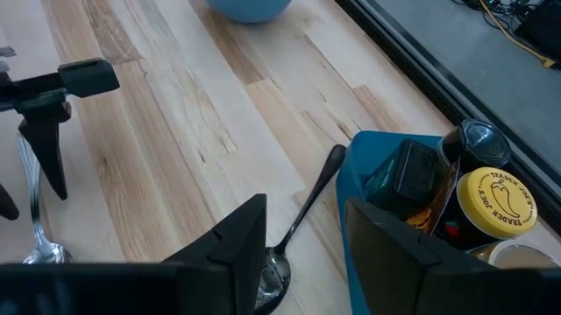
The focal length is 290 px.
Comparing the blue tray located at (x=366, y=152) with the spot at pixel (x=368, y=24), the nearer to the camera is the blue tray located at (x=366, y=152).
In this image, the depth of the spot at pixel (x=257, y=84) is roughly 14 inches.
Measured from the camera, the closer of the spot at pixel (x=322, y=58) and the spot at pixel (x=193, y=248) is the spot at pixel (x=193, y=248).
